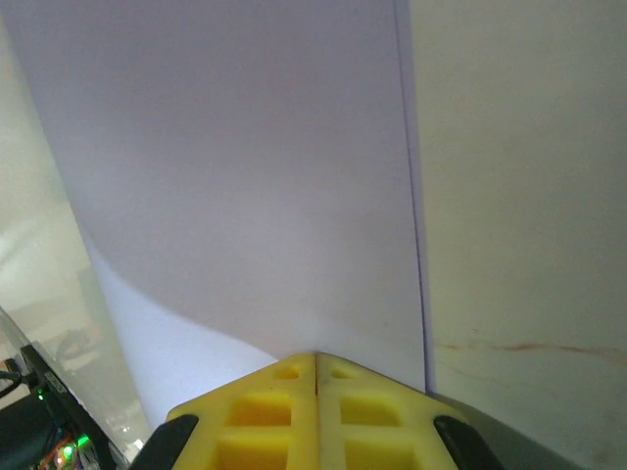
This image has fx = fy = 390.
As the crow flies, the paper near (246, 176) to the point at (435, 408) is 60 mm.
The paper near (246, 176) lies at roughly 86 mm from the camera.
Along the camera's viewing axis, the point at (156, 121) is 103 mm out.
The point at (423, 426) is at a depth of 61 mm.
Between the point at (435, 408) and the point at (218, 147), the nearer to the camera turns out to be the point at (435, 408).
